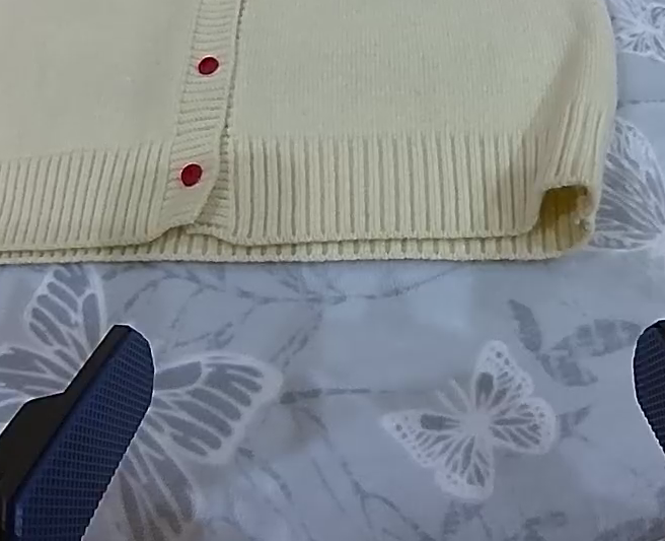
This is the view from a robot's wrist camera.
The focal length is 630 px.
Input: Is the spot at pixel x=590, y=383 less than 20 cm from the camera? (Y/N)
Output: N
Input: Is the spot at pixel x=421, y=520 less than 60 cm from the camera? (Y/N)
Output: Y
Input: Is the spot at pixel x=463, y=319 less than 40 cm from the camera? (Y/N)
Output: Y
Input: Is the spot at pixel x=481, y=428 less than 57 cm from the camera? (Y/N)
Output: Y
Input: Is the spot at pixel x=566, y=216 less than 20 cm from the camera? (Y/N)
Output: N
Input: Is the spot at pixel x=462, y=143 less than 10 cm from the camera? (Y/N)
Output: N
